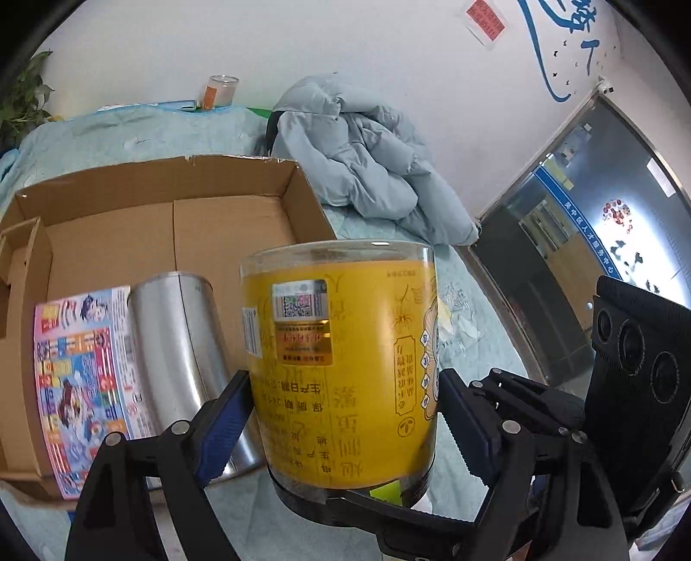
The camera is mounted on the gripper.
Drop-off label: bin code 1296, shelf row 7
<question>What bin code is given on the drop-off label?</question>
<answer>Bin code 1296</answer>
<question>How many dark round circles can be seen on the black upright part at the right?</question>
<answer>Three circles</answer>
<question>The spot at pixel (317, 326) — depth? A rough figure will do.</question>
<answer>0.08 meters.</answer>
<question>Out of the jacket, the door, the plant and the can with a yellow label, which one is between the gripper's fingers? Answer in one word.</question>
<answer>Can</answer>
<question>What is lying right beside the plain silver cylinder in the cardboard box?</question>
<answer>A colourful printed packet is lying next to the silver cylinder.</answer>
